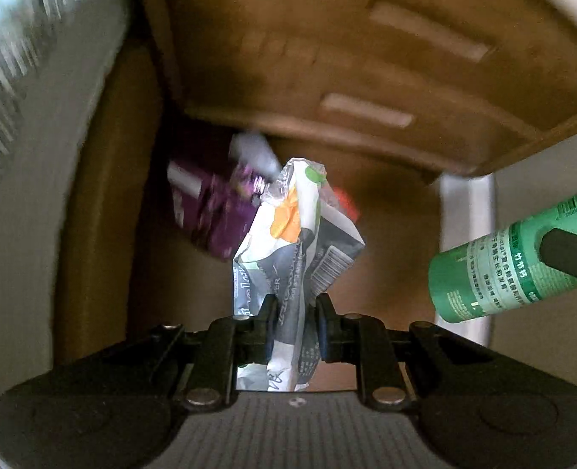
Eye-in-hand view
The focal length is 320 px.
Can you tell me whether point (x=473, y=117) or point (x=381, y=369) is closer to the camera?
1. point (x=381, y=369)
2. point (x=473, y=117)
1
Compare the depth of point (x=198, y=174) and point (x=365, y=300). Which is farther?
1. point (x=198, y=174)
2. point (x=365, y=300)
2
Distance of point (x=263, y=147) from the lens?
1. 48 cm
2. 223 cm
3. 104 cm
1
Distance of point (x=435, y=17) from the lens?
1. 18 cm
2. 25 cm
1
